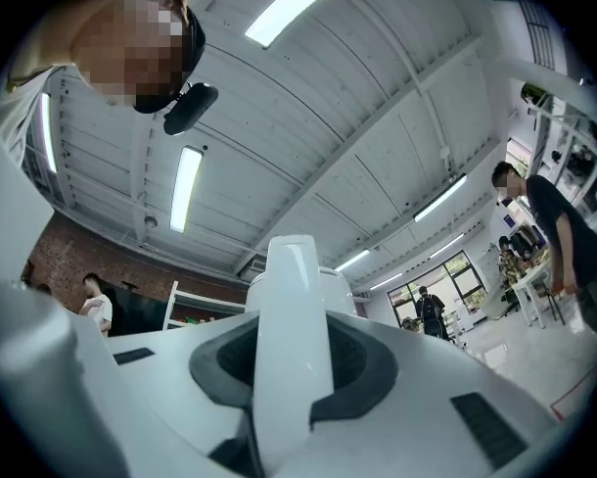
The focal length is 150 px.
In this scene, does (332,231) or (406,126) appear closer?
(406,126)

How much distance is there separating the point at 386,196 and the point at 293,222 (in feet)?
5.505

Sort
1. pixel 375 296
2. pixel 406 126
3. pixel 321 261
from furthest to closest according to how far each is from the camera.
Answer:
pixel 375 296 > pixel 321 261 > pixel 406 126

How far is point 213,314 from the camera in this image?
2467 mm

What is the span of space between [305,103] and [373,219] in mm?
2262

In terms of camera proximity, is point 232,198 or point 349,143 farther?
point 232,198

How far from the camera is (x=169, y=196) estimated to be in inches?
69.74

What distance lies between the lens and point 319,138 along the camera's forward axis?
1498mm

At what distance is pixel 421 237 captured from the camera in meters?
3.378

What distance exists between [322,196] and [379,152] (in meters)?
1.021

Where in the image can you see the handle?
[291, 321]

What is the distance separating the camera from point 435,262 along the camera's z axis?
455.9 centimetres

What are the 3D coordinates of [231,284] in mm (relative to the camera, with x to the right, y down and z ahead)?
(-1525, 1041, 3126)

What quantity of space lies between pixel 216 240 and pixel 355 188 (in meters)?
2.641

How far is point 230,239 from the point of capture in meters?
2.656

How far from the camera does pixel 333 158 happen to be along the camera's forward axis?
1594mm

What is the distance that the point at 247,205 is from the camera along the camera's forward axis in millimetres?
2129

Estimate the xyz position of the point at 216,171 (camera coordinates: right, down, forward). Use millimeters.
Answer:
(-1056, -860, 1660)
